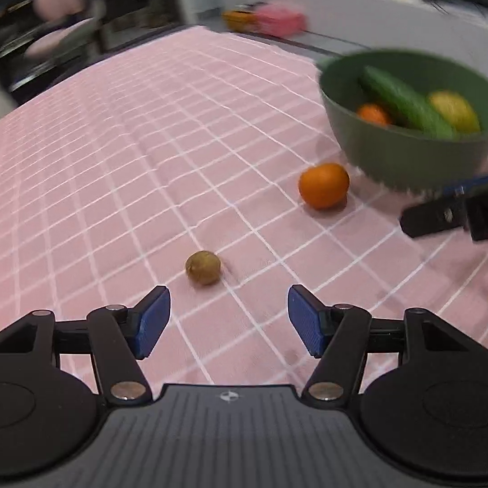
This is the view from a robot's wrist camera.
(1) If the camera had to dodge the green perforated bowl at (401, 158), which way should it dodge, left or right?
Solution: left
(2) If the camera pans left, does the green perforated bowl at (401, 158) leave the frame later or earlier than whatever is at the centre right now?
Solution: earlier
